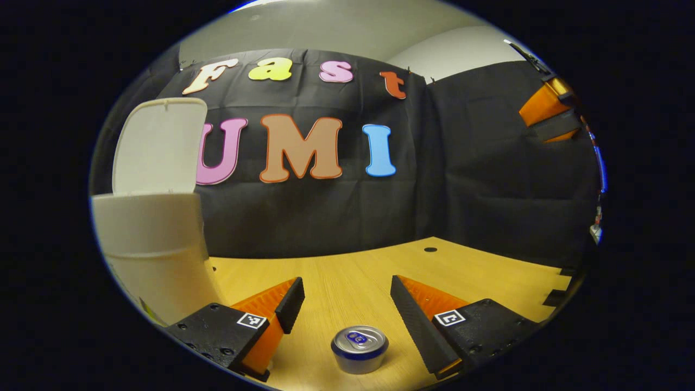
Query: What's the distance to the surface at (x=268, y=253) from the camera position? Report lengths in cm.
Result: 62.3 centimeters.
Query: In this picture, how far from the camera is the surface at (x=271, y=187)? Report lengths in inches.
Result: 24.0 inches.
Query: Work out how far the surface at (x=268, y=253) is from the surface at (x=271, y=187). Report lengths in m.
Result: 0.311 meters.
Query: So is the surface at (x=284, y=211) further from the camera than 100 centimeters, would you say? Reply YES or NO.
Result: NO.
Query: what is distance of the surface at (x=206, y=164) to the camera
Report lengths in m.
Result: 0.497 meters.
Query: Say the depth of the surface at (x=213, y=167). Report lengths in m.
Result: 0.510 meters.
